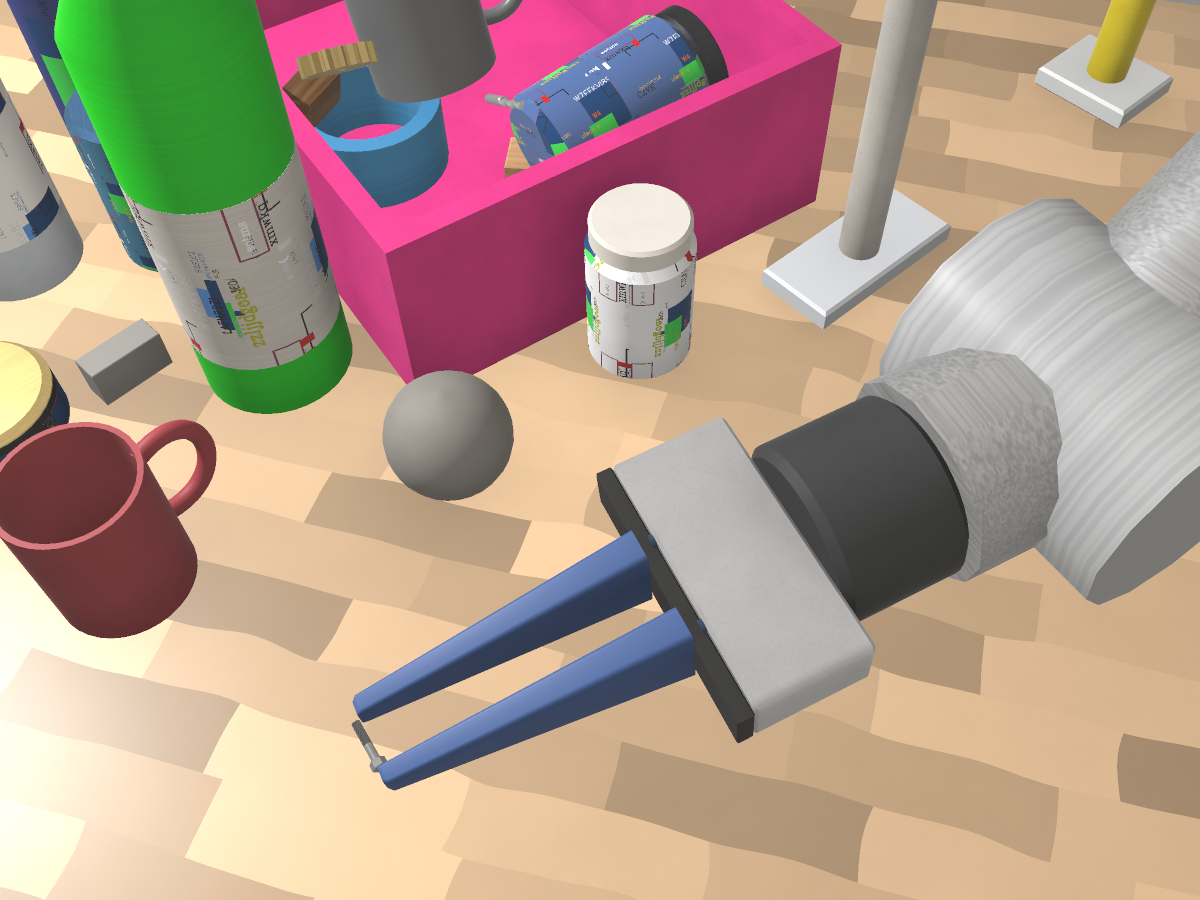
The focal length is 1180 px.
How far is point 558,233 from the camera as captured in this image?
0.661 metres

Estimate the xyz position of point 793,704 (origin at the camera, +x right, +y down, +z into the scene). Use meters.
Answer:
(0.060, 0.078, 0.364)

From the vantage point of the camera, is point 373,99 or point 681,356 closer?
point 681,356

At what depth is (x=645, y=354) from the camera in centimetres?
67.4

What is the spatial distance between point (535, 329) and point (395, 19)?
20.5 cm

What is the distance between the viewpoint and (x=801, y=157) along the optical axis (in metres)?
0.744

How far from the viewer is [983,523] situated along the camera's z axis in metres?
0.370

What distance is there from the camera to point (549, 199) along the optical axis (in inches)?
25.10

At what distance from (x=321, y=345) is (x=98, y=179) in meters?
0.174

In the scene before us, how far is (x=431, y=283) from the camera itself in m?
0.630

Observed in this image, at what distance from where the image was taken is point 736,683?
36.0cm

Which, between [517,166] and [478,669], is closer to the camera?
[478,669]

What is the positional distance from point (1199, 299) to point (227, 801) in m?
0.458

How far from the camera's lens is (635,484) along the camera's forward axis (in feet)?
1.300

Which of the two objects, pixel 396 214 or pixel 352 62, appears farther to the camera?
pixel 396 214

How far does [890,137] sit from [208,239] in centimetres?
36.8

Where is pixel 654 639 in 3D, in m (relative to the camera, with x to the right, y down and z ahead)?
(0.017, 0.058, 0.364)
